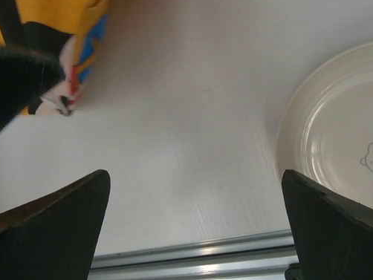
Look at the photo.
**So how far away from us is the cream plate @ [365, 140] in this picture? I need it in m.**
0.262

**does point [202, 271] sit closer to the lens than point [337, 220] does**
No

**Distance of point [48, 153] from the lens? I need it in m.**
0.469

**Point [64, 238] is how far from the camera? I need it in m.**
0.104

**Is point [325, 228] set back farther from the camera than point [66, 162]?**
No

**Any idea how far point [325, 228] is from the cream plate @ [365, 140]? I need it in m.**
0.206

